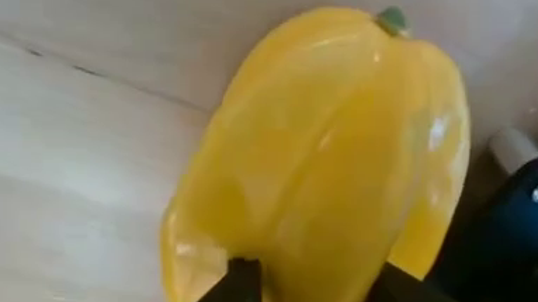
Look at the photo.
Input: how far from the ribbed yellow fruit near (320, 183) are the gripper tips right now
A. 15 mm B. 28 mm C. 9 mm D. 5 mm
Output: B
